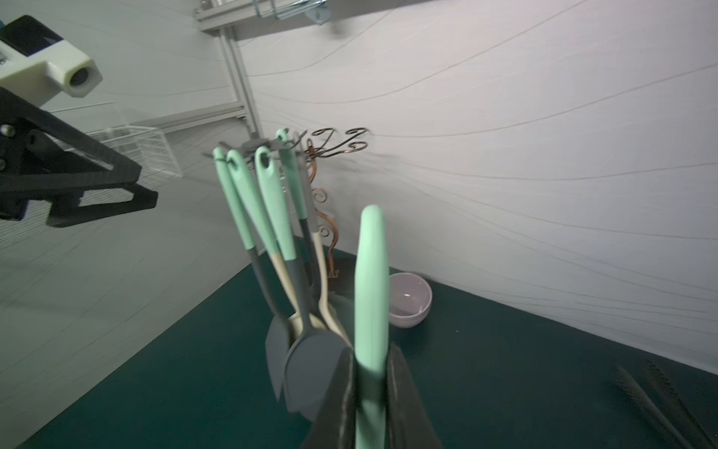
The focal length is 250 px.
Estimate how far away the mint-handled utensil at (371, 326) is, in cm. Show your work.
Physical size ~ 1.0 cm
Edges: (354, 326), (388, 327)
Size in pixels = sqrt((388 - 354)**2 + (327 - 326)**2) = 34 px
Distance from the camera = focal length * physical size / size in pixels = 250 * 1.0 / 34 = 7.4 cm
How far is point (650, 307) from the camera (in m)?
0.426
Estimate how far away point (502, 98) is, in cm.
41.8
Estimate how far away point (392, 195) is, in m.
0.621
